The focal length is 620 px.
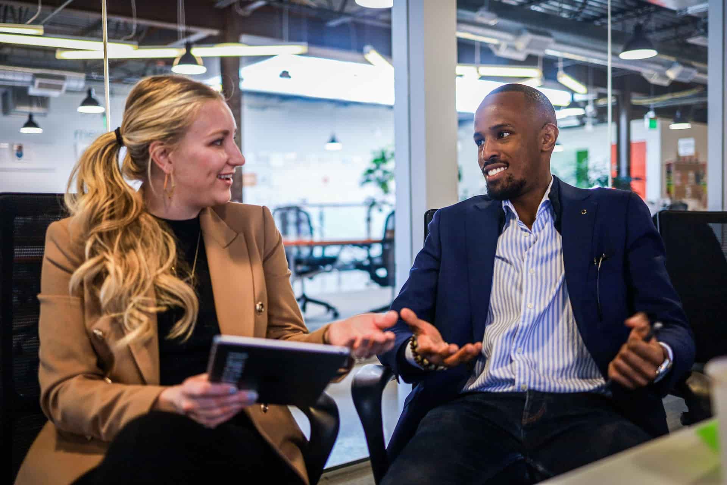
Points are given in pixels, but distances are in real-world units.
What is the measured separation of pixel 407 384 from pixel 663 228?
1183mm

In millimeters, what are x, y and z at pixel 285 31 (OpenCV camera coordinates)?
(-1004, -2720, 7965)

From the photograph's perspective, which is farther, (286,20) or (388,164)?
(388,164)

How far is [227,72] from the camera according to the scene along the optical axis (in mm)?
6309

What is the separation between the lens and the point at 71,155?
8.88 feet

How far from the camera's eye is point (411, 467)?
4.40ft

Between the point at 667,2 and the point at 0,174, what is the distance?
14.4ft

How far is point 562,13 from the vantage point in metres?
5.42

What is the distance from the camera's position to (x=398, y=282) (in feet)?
8.75

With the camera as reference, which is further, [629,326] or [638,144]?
[638,144]

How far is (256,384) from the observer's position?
42.4 inches

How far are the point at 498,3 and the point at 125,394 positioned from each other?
14.0 feet

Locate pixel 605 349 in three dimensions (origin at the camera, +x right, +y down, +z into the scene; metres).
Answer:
(0.60, 0.27, 1.54)

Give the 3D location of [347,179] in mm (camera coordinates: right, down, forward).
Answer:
(-378, -1456, 14164)

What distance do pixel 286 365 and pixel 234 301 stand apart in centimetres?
42

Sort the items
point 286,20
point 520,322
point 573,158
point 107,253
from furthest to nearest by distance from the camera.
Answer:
point 286,20 → point 573,158 → point 520,322 → point 107,253

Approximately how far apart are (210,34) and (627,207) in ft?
22.2

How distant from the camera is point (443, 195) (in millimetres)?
2551

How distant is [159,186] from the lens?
151 centimetres

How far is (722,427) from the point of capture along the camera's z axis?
66 centimetres

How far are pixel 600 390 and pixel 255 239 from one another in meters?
0.96

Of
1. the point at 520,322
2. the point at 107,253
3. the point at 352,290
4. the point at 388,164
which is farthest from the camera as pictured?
the point at 388,164

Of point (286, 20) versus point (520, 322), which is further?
point (286, 20)
